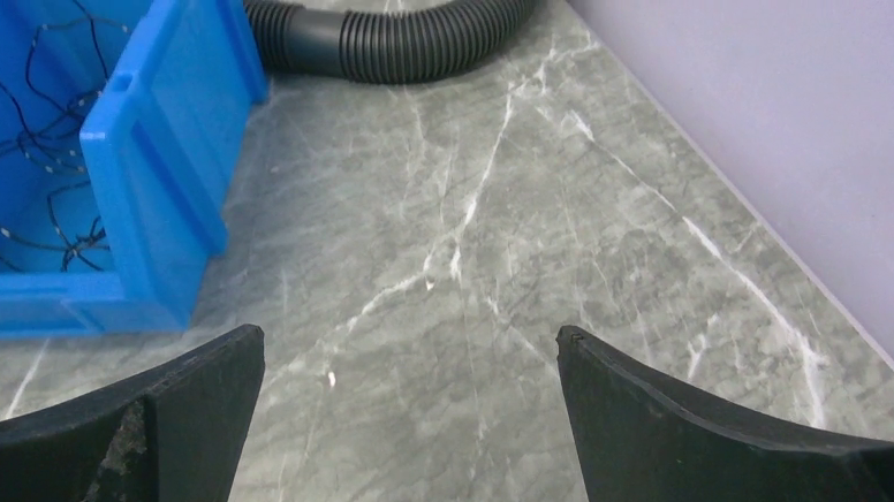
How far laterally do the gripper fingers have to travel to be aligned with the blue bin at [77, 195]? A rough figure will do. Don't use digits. Two hundred seventeen millimetres left.
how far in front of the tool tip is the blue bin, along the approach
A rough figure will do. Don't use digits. One hundred fifty-eight millimetres.
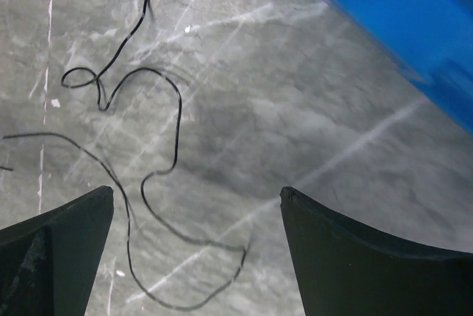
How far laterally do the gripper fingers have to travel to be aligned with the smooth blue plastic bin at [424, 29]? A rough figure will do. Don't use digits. Sixty millimetres right.
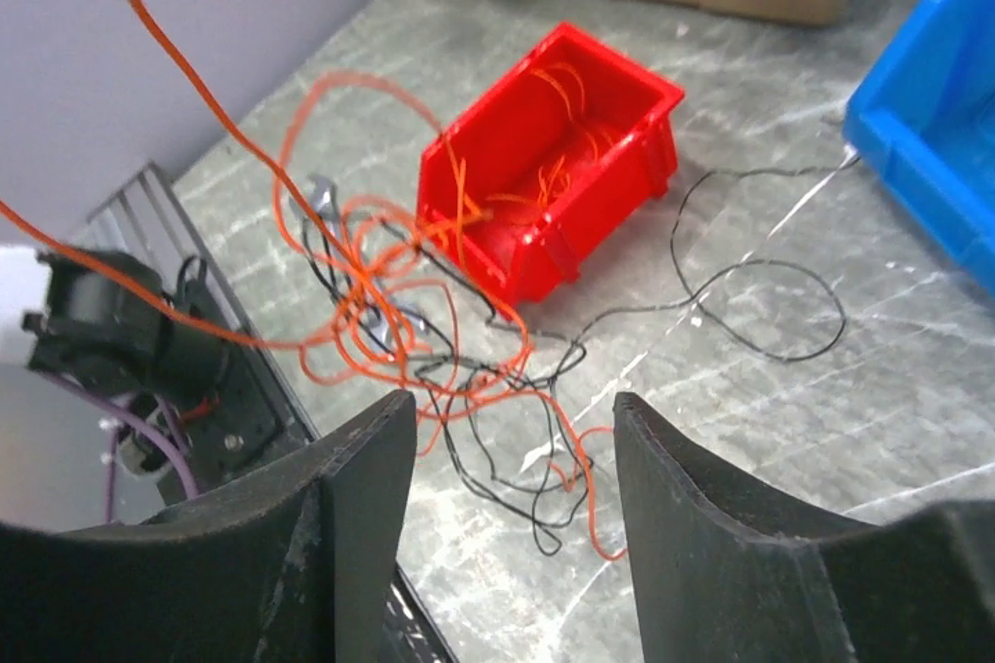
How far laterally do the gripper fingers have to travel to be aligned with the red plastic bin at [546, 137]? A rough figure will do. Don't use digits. Fourteen millimetres right.
